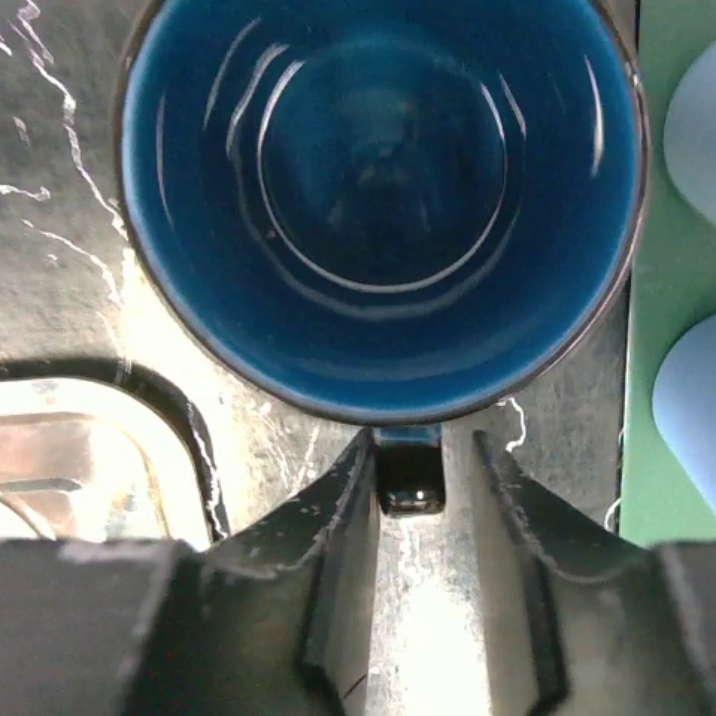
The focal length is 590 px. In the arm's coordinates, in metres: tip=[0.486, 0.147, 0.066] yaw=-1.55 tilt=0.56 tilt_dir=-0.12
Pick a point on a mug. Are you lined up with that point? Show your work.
Mug: at (384, 197)
Where the gripper would land: (427, 440)
Offset right in the image ≈ -0.009 m
Offset up in the image ≈ 0.058 m
Image right, in the arm's axes = (cos(yaw), sin(yaw)) = (cos(-1.55), sin(-1.55)) = (0.021, -1.000)
Image up, in the arm's axes = (-sin(yaw), cos(yaw)) = (1.000, 0.021)
Move = offset right × image right + offset up × image up = -0.009 × (0.021, -1.000) + 0.058 × (1.000, 0.021) = (0.058, 0.010) m
Goal = tip + move = (0.486, 0.147) + (0.058, 0.010) = (0.544, 0.157) m
Length of the move = √(0.058² + 0.010²) = 0.059 m
Lined up (within 0.02 m)? 0.059 ≥ 0.02, so no
